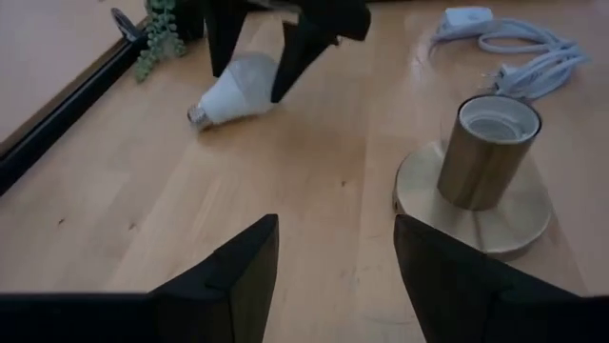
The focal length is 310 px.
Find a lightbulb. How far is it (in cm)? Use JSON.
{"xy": [233, 90], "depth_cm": 29.8}
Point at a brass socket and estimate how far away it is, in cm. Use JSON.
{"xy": [485, 143], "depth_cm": 15.9}
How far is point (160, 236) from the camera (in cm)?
23.6
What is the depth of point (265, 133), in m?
0.299
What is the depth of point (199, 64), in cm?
41.2
